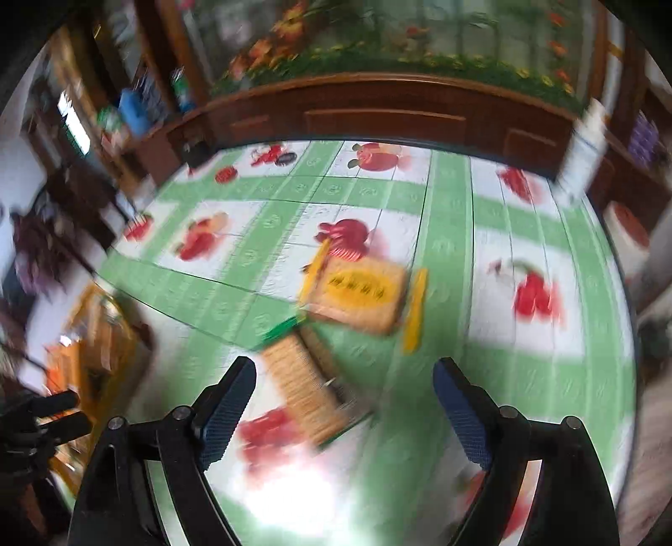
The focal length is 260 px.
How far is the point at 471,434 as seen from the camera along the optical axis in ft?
0.221

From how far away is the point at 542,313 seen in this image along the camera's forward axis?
0.188m

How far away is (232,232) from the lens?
11.62 inches

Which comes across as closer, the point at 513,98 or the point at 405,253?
the point at 405,253

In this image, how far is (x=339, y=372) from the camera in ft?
0.571

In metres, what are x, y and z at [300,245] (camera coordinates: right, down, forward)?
(-0.044, -0.045, 0.266)

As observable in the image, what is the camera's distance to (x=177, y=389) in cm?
19.8

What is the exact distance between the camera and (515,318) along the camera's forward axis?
191 mm

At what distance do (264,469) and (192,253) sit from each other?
26.3 cm

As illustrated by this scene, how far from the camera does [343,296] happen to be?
199mm

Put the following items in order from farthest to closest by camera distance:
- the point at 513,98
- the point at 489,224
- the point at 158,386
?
1. the point at 513,98
2. the point at 489,224
3. the point at 158,386

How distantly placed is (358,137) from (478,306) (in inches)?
12.57

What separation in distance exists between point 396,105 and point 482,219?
804mm

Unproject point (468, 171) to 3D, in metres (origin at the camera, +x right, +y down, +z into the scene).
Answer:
(0.174, -0.162, 0.299)

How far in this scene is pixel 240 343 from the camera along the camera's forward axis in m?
0.215

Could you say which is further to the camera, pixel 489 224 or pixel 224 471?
pixel 489 224

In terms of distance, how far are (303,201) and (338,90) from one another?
2.631ft

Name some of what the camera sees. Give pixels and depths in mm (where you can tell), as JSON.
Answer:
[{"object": "dark wooden cabinet", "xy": [387, 117], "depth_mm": 829}, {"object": "basket", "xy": [97, 336]}]
